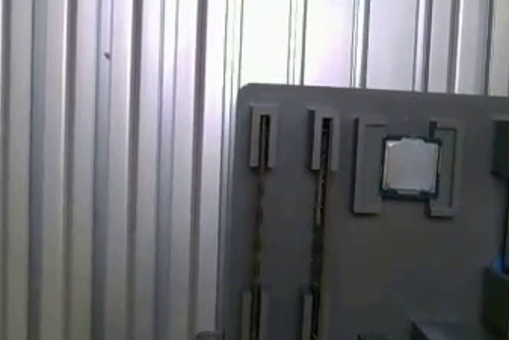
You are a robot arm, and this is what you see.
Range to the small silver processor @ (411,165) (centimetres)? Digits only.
35.6
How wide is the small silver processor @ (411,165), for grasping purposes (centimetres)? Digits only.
3.3
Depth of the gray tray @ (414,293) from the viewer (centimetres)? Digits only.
37.3
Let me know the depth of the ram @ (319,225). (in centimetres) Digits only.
36.4
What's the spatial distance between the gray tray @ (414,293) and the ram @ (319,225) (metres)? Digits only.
0.075
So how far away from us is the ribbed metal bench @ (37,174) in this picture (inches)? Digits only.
14.5
